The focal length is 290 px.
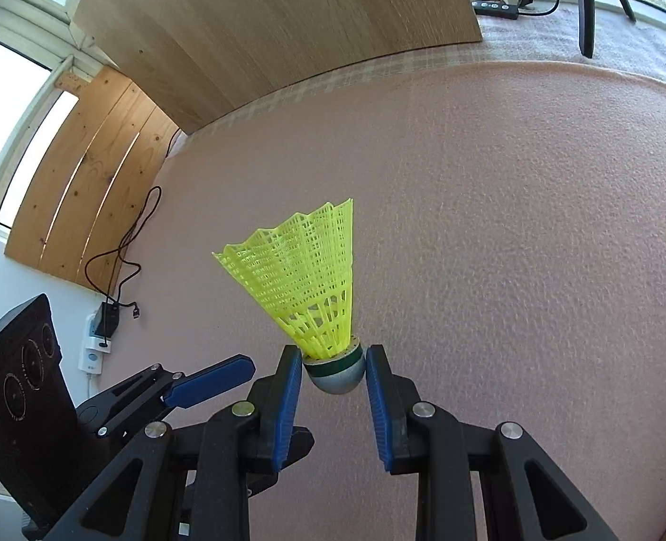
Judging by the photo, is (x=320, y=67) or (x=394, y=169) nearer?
(x=394, y=169)

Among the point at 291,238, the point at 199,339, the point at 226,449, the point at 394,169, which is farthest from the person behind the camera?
the point at 199,339

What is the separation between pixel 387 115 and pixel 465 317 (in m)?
0.183

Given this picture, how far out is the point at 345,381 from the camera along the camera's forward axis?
0.353ft

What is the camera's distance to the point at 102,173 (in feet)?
1.427

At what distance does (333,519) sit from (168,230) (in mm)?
421

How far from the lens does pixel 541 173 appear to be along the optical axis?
14.6 centimetres

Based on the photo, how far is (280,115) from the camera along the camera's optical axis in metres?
0.327

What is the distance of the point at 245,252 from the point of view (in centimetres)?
10.7

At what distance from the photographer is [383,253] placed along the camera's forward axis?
191 mm

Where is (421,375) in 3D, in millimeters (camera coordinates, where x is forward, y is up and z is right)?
(152, -59, 50)

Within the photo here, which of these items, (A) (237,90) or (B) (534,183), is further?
(A) (237,90)

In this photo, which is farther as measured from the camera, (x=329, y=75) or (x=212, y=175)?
(x=212, y=175)

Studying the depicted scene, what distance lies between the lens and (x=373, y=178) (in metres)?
0.215

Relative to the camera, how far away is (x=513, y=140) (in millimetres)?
162

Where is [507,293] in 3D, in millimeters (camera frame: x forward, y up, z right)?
(141, -12, 96)

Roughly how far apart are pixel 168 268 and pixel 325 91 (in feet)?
0.995

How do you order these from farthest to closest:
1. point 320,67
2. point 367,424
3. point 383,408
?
point 320,67, point 367,424, point 383,408

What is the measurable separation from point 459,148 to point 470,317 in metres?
0.120

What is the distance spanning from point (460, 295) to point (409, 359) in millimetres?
47

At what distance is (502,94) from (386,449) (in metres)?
0.250

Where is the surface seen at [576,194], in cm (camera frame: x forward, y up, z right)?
(12.9, 4.8, 15.0)

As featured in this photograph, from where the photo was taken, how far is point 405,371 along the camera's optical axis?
0.519ft
